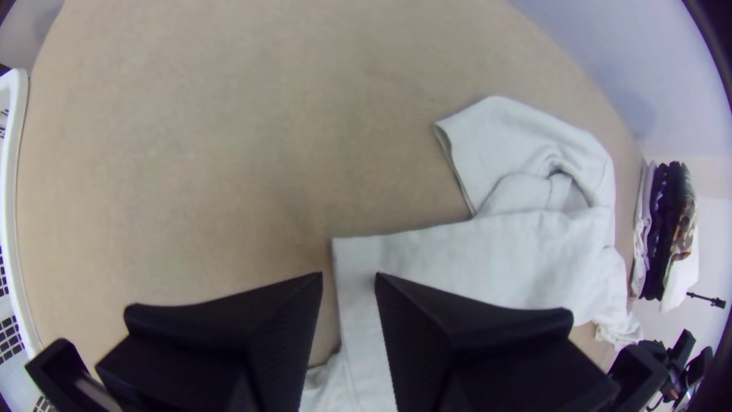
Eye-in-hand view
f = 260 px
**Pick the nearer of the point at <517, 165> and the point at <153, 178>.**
point at <153, 178>

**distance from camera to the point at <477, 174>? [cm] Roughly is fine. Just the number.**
15

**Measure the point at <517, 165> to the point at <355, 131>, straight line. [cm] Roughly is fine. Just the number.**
13

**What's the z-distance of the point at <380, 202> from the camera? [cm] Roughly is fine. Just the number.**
14

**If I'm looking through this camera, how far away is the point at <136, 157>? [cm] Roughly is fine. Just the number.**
10

